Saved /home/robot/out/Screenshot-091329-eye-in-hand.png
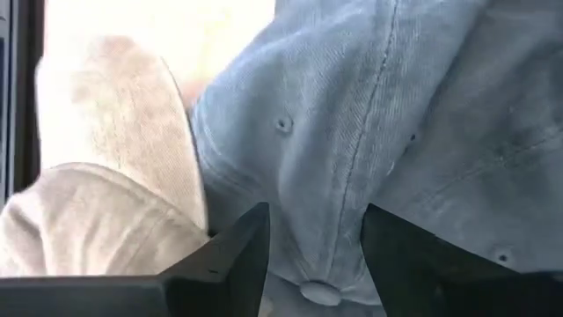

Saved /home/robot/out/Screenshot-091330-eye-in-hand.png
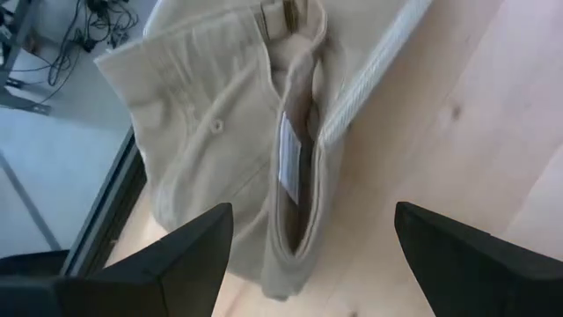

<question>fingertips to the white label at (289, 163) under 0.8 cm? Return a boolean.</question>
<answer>False</answer>
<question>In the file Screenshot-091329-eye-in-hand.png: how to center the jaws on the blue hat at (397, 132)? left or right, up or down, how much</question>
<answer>Right by 2.9 cm, up by 3.2 cm</answer>
